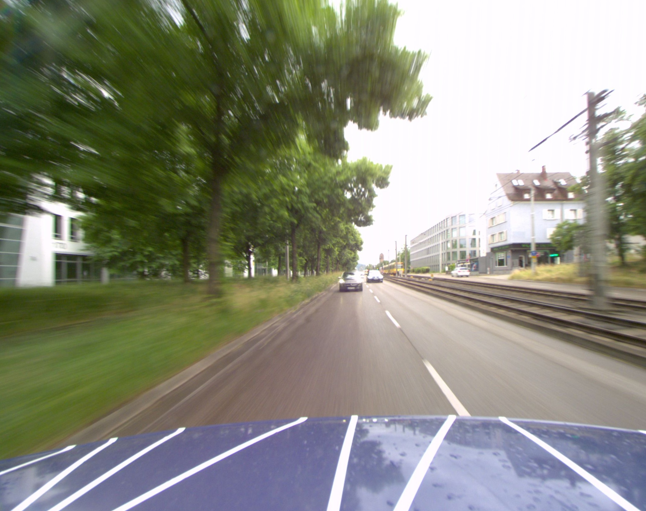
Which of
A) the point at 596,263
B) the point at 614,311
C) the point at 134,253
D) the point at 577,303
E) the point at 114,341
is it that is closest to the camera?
the point at 114,341

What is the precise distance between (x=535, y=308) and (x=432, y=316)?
13.4 ft

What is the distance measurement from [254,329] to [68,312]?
6.58 meters

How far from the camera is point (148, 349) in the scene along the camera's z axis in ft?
14.7

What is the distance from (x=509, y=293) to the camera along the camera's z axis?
15707mm

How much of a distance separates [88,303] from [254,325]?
782 centimetres

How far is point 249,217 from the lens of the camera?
17238 mm

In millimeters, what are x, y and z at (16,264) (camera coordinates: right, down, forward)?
(-25146, 876, 27230)

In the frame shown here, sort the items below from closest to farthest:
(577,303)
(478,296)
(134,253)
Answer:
(577,303) < (478,296) < (134,253)

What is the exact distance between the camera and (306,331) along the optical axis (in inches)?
316

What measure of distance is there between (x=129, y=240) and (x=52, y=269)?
12.3 meters

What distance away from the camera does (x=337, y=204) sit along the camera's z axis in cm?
1903

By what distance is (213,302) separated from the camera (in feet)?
24.3

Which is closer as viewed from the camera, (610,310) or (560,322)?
(560,322)

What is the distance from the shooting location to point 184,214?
1830cm

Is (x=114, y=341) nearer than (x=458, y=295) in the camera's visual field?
Yes

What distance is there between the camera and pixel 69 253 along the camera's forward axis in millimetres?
29030

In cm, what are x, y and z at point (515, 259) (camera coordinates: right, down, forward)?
(3052, 60, 4225)

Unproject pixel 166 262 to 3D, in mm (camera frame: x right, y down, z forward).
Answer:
(-14452, 754, 29234)

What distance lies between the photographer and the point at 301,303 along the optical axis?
12.7m

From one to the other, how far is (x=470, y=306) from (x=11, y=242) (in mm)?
35763

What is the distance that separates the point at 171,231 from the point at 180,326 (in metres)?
15.2

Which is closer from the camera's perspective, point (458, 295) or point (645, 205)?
point (458, 295)
